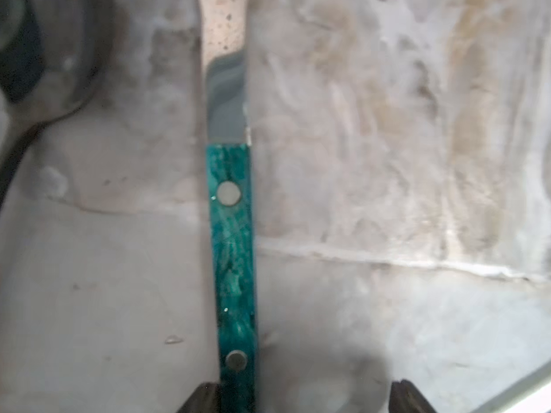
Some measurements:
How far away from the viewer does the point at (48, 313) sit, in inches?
approximately 3.8 inches
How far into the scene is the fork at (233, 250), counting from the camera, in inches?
approximately 3.3 inches
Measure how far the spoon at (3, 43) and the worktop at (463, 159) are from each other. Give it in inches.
approximately 4.8 inches
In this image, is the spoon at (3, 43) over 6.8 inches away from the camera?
nope
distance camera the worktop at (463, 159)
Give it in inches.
approximately 3.3 inches
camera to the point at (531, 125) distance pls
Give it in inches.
approximately 3.2 inches
